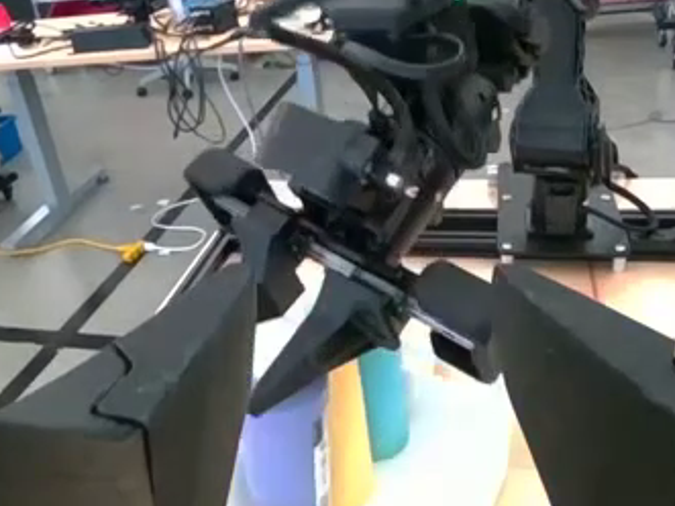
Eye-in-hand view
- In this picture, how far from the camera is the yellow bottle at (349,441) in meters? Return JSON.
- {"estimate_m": 0.40}
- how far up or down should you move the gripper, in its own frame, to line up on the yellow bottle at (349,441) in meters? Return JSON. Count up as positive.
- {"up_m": -0.23}
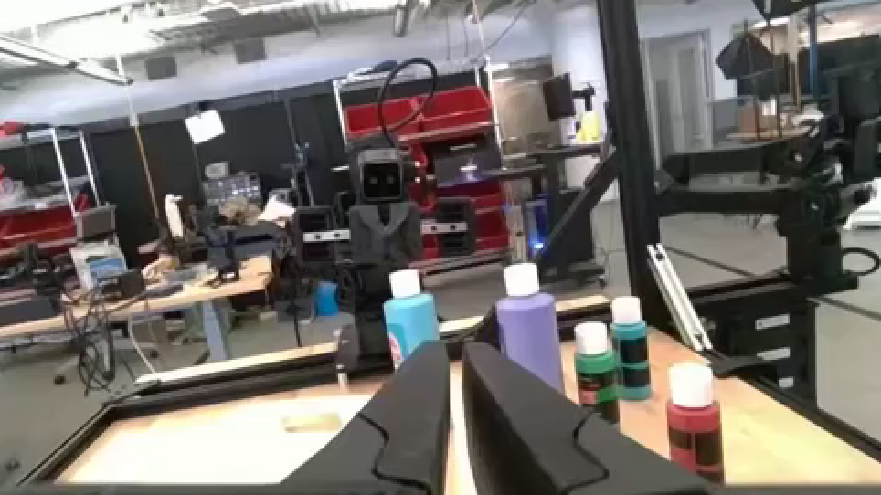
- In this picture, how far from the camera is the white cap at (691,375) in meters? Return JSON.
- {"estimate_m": 0.40}
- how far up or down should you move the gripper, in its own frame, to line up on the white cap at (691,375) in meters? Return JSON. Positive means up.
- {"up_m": -0.15}
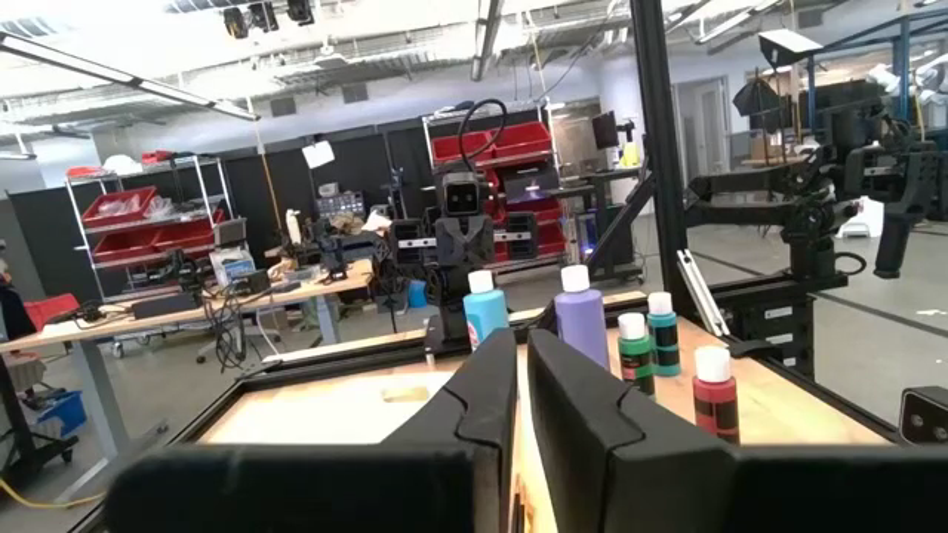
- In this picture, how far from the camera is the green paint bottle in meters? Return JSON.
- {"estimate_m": 0.52}
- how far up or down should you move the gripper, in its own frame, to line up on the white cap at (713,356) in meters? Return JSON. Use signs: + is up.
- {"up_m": -0.15}
